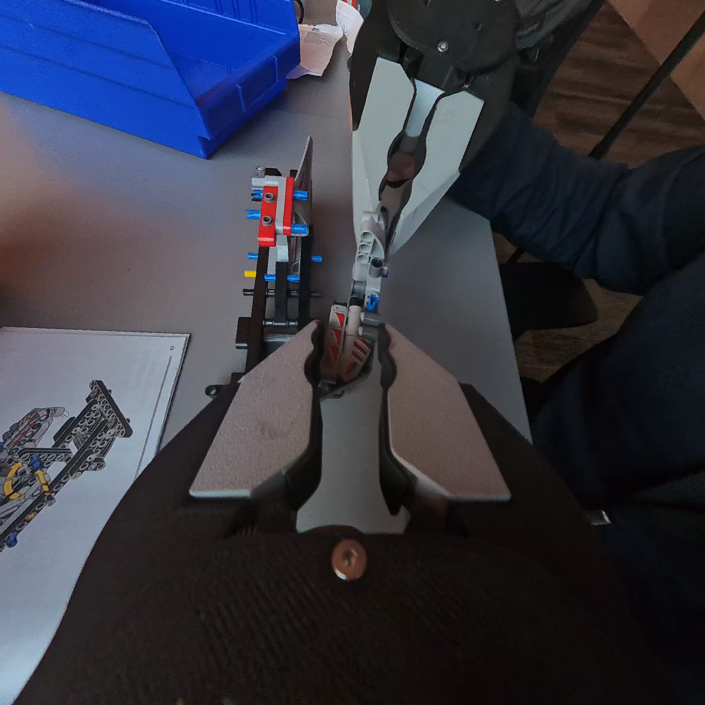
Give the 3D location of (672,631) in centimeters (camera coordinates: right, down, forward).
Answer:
(18.9, 16.5, 17.5)

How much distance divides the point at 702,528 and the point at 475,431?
0.207 metres

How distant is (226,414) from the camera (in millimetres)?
83

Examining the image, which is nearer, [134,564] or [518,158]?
[134,564]

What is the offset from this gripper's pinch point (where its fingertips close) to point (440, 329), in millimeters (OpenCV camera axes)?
(72, -4, 90)

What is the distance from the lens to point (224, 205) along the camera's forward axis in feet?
0.928

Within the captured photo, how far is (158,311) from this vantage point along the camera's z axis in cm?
22.5

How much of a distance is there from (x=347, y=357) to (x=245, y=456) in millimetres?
67

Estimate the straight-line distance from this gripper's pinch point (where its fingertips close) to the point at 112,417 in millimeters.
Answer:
165

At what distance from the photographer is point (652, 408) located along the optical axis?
20.5 cm

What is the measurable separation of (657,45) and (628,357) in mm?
4779

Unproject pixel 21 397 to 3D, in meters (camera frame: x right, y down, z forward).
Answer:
(-0.209, 0.028, 0.187)

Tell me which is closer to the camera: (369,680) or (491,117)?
(369,680)

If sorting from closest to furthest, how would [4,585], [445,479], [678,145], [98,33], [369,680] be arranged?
[369,680], [445,479], [4,585], [98,33], [678,145]

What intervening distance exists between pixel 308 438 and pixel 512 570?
48 millimetres

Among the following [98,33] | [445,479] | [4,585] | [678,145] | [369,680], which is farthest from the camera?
[678,145]

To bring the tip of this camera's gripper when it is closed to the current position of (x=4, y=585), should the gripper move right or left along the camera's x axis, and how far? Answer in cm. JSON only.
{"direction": "left", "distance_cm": 16.6}

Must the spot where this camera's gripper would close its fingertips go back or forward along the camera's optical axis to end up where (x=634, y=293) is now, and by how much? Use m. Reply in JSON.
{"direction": "forward", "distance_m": 0.149}

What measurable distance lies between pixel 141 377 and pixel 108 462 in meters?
0.054

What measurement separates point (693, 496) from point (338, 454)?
21.3cm

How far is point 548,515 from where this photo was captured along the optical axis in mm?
60

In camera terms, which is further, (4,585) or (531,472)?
(4,585)

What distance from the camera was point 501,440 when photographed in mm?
76

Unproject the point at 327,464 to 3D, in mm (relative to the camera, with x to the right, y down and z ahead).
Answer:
(-16, 71, 188)

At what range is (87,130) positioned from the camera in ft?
1.029

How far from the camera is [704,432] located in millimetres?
177

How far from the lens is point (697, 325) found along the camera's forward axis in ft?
0.627
